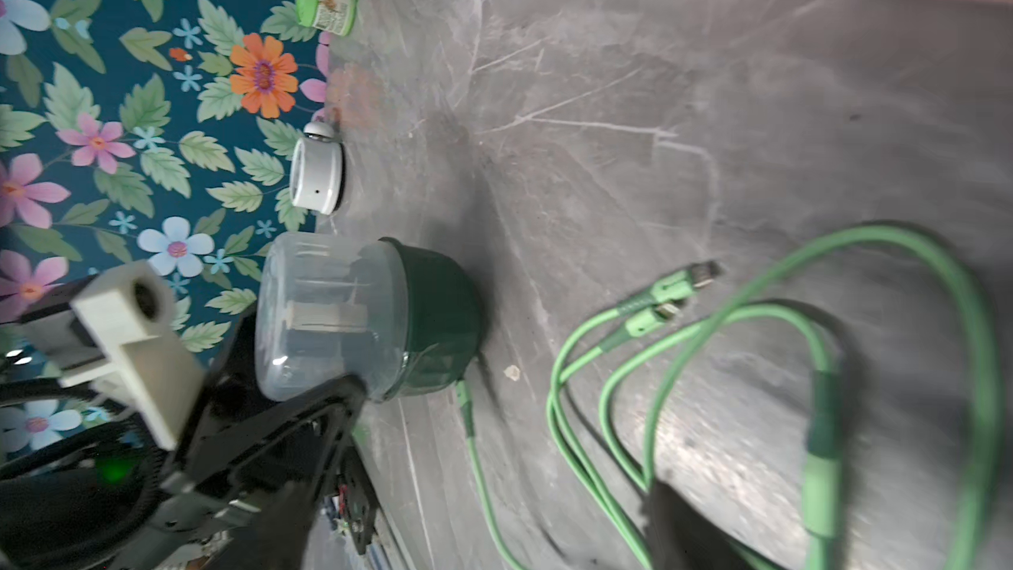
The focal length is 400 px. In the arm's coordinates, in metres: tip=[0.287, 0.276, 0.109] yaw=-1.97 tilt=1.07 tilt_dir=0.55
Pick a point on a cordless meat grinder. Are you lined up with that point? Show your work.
Cordless meat grinder: at (346, 315)
Spot straight below the gripper: (686, 436)
Error right in the picture ≈ -0.125 m
Error up in the picture ≈ 0.042 m
Picture right, in the arm's axes = (cos(yaw), sin(yaw)) = (cos(-1.97), sin(-1.97)) = (-0.389, -0.921)
Picture up, in the arm's axes = (-sin(yaw), cos(yaw)) = (0.921, -0.389)
Move = error right * picture right + error up * picture up = -0.125 * (-0.389, -0.921) + 0.042 * (0.921, -0.389) = (0.087, 0.099) m
Target = tip + move = (0.287, 0.276) + (0.087, 0.099) = (0.374, 0.375) m
Distance to move = sqrt(0.087^2 + 0.099^2) = 0.132 m
Lined up (within 0.02 m)? 0.132 >= 0.02, so no
